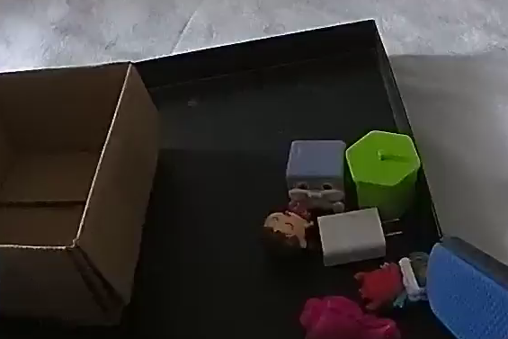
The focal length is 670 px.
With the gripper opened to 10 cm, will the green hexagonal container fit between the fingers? yes
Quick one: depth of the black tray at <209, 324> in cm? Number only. 47.2
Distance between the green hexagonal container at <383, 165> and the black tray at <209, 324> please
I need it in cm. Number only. 17.8
